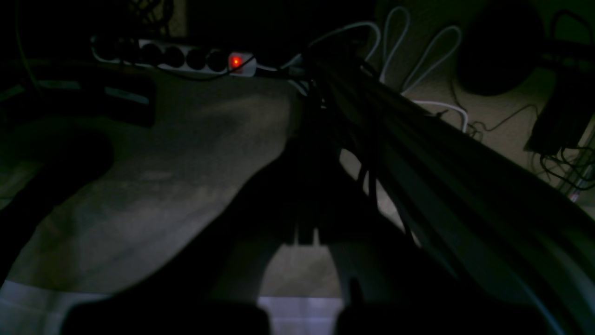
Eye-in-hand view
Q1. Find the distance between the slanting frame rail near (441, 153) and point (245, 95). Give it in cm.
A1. Around 58.7 centimeters

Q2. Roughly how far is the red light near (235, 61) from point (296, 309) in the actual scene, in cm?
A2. Around 106.1 centimeters

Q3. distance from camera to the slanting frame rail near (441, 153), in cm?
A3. Around 17.6 centimeters

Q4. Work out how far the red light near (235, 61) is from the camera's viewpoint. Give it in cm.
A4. Around 52.9 centimeters

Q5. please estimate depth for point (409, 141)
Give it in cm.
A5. Around 20.3 centimeters

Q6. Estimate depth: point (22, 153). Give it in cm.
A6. Around 72.1 centimeters

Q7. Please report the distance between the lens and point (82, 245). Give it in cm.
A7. Around 90.9 centimeters

